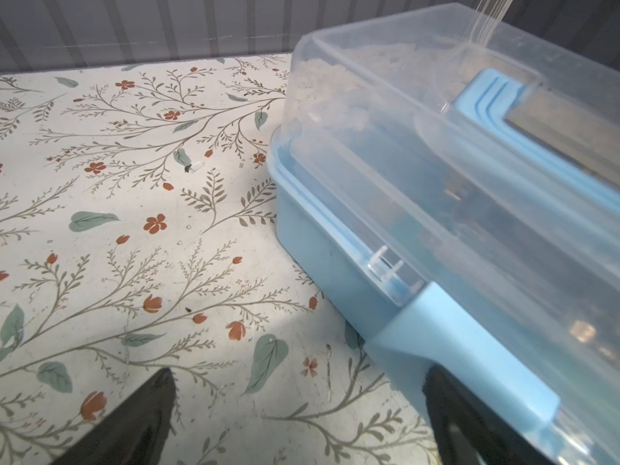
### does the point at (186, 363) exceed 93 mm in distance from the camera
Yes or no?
yes

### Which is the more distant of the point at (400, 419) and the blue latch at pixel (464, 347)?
point at (400, 419)

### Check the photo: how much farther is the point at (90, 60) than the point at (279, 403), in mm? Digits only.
180

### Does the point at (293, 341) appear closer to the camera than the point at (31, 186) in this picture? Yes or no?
yes

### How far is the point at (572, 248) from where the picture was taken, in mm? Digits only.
74

